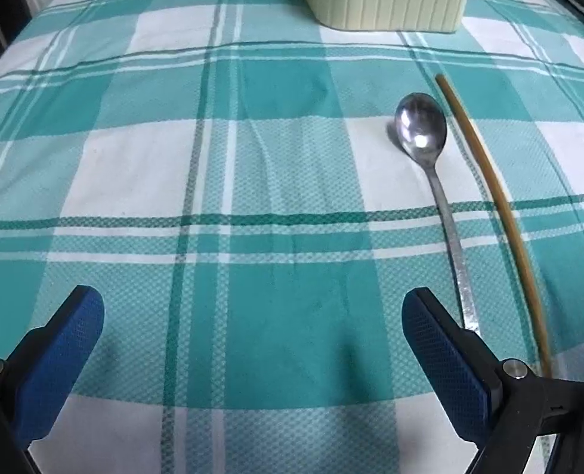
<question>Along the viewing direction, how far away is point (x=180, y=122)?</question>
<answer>22.7 cm.</answer>
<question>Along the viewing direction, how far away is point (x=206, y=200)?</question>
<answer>19.7 cm.</answer>
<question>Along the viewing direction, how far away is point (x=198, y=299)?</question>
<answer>16.8 cm.</answer>
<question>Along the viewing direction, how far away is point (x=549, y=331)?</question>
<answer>16.1 cm.</answer>
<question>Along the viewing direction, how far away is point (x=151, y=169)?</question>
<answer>20.6 cm.</answer>
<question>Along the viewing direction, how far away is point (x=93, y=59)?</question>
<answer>26.8 cm.</answer>
